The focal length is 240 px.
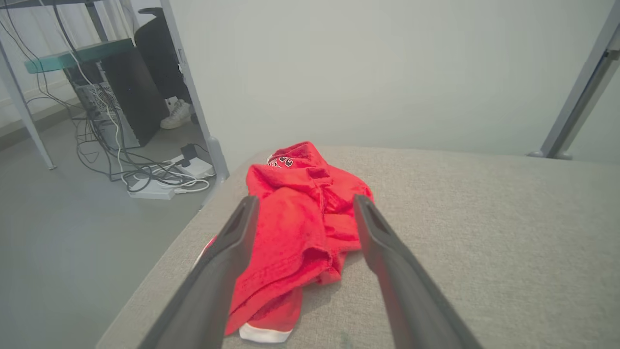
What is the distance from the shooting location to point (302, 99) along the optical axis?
0.658 metres

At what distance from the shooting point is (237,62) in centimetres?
62.8

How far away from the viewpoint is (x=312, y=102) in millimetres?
659

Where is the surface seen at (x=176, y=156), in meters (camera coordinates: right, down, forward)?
(-0.732, -0.154, 1.270)

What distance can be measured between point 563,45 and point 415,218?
57.5cm

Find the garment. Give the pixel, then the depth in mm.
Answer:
(295, 227), 203 mm

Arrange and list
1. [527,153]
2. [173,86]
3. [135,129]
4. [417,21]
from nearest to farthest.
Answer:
1. [417,21]
2. [527,153]
3. [135,129]
4. [173,86]

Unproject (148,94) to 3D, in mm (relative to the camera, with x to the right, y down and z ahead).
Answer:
(-1020, -566, 1456)

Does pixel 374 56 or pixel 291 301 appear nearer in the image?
pixel 291 301

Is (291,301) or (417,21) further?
(417,21)

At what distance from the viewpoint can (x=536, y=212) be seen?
0.262 meters

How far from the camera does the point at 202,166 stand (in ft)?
3.680

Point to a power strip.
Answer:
(150, 186)

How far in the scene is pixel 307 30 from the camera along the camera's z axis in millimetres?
555

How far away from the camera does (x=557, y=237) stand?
23.0cm

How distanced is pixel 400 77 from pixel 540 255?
49.0 centimetres

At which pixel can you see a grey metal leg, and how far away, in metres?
[198,107], 0.734 metres

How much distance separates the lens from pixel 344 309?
0.644 ft

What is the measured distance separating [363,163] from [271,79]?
0.407 meters

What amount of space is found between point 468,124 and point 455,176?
1.239 feet
